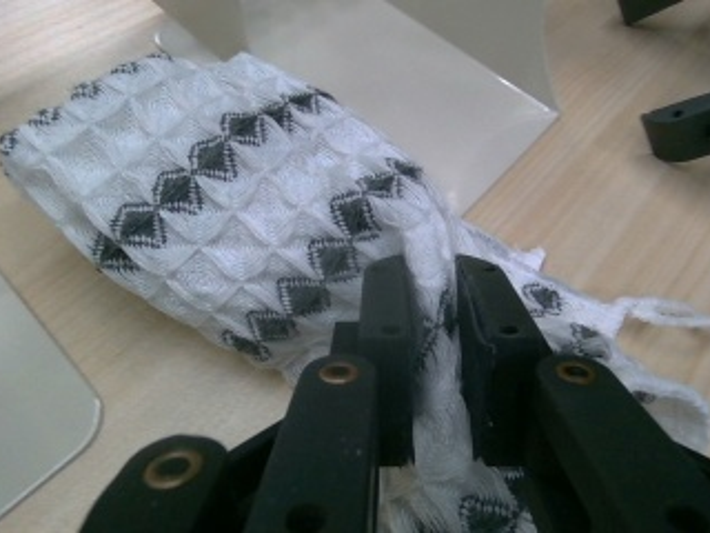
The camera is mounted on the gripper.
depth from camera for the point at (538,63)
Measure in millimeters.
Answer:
176mm or so.
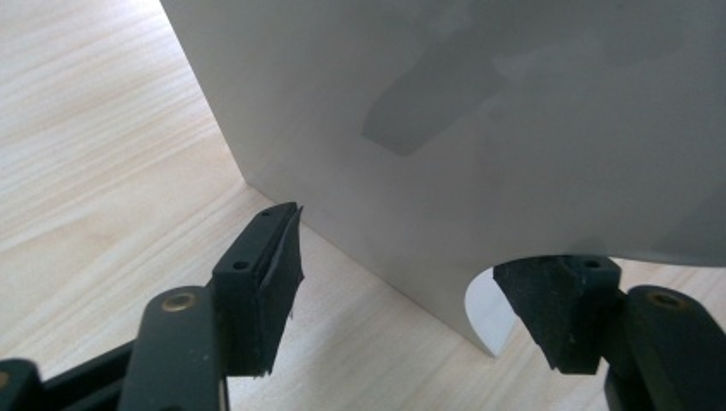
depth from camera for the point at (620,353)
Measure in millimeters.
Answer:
66mm or so.
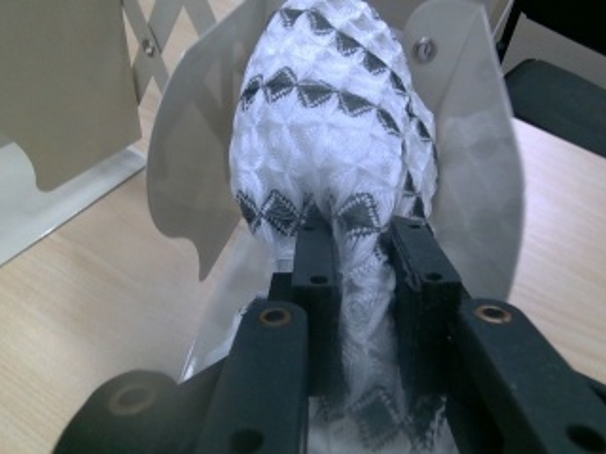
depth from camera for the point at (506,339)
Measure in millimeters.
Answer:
62mm or so.
